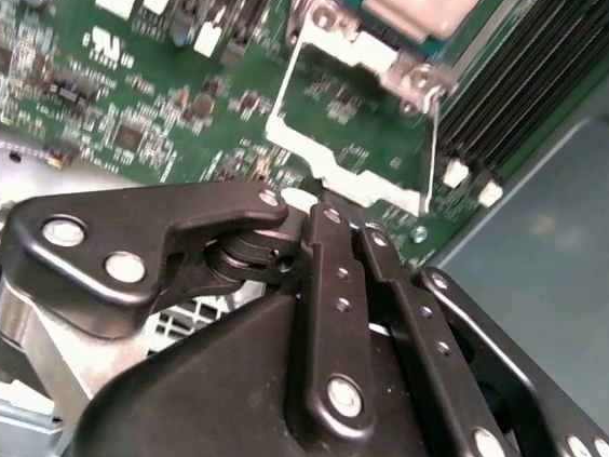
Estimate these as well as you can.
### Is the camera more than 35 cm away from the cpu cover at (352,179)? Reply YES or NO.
NO

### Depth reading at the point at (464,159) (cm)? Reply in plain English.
In this image, the depth of the point at (464,159) is roughly 18.9 cm.

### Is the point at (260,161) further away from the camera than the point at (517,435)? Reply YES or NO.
YES

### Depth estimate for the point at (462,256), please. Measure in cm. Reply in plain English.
The photo places the point at (462,256) at a depth of 21.6 cm.

